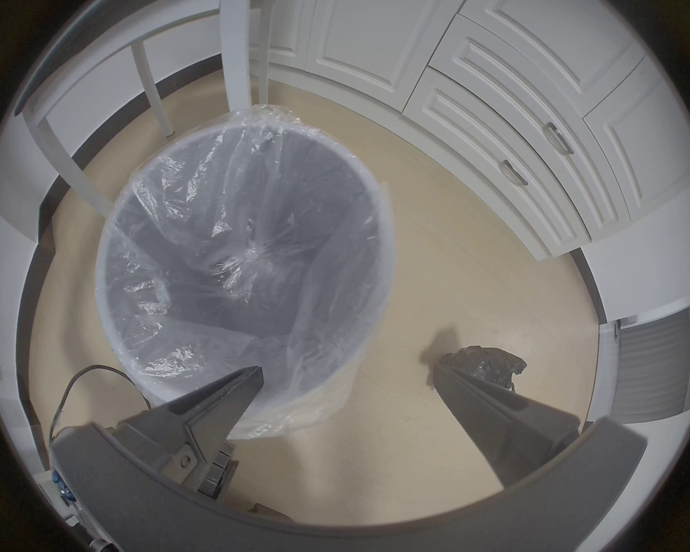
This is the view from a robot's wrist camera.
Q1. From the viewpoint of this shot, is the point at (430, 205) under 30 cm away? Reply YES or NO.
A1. NO

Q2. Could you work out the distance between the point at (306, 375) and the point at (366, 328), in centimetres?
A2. about 4 cm

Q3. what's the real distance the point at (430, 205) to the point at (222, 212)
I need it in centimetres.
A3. about 50 cm

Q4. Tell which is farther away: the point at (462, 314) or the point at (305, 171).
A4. the point at (462, 314)

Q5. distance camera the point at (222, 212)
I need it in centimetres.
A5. about 18 cm

